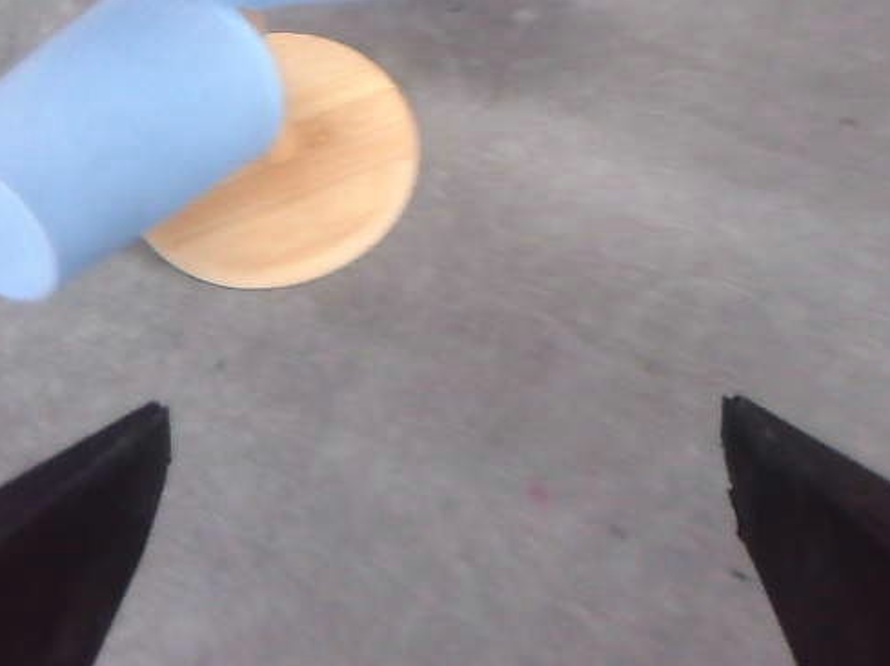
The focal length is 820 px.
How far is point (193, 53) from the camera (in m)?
0.278
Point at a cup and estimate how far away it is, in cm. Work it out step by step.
Position in the image: (146, 100)
Edge pixels: (30, 57), (161, 220)
Size in pixels = sqrt((161 - 30)^2 + (220 - 57)^2) = 209 px
Real size ≈ 6.5 cm
Depth = focal length * real size / size in pixels = 820 * 6.5 / 209 = 25.5 cm
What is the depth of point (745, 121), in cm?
45.0
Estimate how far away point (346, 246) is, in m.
0.405
